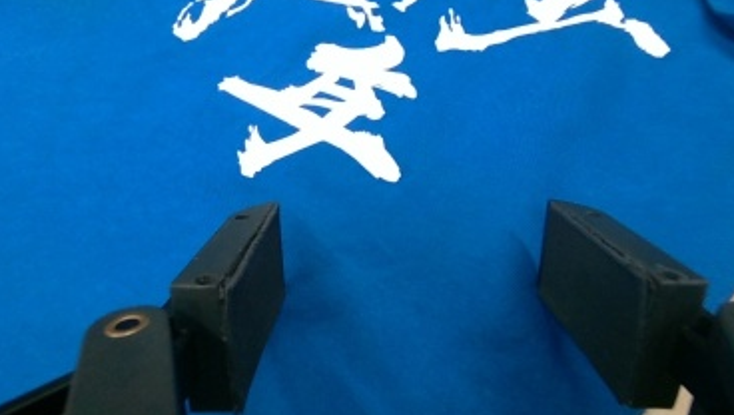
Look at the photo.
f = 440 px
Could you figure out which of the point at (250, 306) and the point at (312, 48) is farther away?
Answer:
the point at (312, 48)
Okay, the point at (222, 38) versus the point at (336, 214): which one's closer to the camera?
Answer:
the point at (336, 214)
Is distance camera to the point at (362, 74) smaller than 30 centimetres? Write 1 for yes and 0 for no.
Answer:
1
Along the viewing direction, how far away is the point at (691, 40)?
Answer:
15.8 centimetres
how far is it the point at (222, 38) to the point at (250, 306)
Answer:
12.1 centimetres
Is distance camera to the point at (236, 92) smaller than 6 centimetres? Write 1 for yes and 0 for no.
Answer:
0
